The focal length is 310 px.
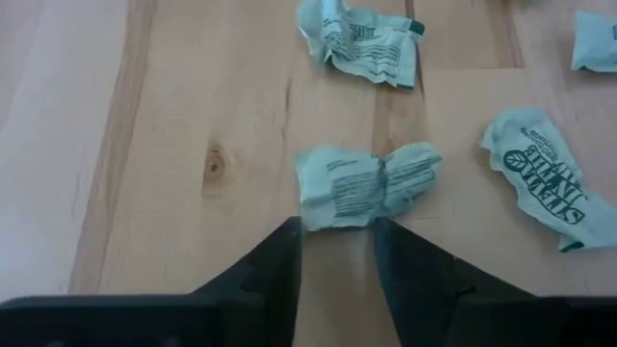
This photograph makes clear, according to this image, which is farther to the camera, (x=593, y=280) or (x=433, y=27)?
(x=433, y=27)

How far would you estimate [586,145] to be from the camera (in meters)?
0.12

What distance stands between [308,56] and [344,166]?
0.06 meters

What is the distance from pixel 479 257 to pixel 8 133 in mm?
191

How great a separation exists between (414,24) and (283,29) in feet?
0.18

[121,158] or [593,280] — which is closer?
[593,280]

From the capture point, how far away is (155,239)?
0.11 meters

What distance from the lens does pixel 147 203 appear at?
0.12 metres

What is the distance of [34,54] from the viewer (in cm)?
14.1

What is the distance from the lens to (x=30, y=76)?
137mm

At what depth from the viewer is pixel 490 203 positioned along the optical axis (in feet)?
0.37

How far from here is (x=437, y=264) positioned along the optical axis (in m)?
0.07

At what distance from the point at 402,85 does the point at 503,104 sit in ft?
0.13

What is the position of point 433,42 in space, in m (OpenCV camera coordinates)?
(0.053, -0.058, 0.134)

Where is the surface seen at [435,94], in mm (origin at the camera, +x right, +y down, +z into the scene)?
(50, -33, 126)

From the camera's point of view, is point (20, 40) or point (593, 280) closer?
point (593, 280)

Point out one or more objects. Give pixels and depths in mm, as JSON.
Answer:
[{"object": "pale green sachet", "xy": [545, 183], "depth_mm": 110}]

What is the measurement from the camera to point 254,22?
0.463 feet
